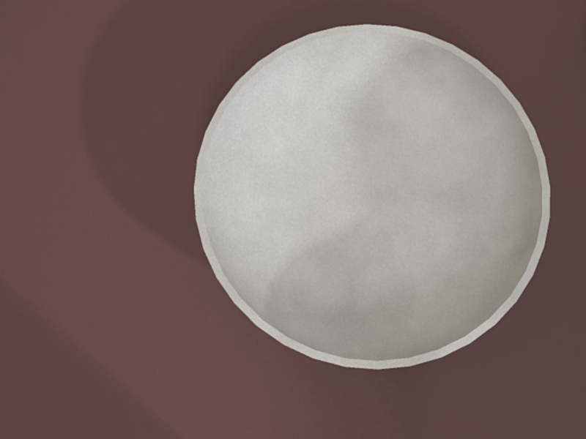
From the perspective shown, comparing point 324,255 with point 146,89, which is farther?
point 146,89

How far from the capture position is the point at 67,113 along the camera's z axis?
32.9cm

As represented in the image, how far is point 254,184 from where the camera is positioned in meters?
0.313

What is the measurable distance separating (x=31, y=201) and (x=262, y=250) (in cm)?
10.4

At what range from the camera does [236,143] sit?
30.6 cm

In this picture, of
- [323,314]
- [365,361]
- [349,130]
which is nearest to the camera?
[365,361]

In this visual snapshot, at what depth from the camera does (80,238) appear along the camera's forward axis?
0.317 m

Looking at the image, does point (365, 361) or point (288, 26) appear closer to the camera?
point (365, 361)

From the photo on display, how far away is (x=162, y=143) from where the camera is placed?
1.071 feet

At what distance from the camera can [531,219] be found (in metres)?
0.290

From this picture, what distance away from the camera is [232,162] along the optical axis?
0.305 metres

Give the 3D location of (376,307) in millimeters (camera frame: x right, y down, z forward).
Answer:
(34, 36, 303)

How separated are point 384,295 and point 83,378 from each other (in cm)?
12.9

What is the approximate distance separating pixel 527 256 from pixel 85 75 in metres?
0.206

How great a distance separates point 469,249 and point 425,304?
3.0 cm

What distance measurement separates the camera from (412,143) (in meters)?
0.322

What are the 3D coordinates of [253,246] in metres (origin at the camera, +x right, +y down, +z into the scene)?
(-0.016, 0.011, 0.305)

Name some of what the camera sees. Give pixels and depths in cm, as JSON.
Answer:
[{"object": "bowl", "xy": [372, 197], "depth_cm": 31.7}]
